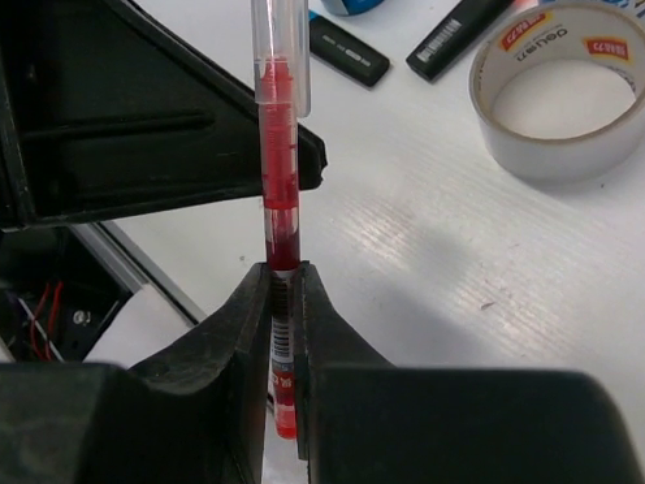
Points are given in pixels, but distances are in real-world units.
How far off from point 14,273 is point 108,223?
7.8 cm

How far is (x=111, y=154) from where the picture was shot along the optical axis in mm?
132

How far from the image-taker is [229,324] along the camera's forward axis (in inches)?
3.85

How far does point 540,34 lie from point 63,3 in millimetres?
249

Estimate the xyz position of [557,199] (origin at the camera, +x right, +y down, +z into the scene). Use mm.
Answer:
(125, -23, 275)

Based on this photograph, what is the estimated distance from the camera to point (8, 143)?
0.117 m

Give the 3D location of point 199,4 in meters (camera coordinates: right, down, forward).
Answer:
(-0.113, -0.219, 0.453)

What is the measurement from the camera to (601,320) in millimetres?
249

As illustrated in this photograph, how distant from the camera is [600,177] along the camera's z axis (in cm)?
26.9

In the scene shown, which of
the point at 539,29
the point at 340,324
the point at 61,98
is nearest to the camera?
the point at 340,324

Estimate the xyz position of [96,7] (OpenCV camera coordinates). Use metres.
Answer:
(-0.056, -0.059, 0.121)

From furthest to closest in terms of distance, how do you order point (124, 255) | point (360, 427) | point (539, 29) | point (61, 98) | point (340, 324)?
1. point (124, 255)
2. point (539, 29)
3. point (61, 98)
4. point (340, 324)
5. point (360, 427)

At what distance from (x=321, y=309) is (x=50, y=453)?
0.256ft

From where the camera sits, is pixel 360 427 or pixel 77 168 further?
pixel 77 168

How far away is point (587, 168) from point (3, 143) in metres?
0.253

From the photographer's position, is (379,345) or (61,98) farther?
(379,345)

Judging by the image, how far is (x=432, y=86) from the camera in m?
0.326

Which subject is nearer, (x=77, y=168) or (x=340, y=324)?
(x=340, y=324)

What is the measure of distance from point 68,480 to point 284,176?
10.6cm

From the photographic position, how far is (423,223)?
0.301m

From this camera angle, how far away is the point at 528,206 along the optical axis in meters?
0.279

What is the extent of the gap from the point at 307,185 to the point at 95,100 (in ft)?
0.201

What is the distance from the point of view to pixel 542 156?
251 millimetres
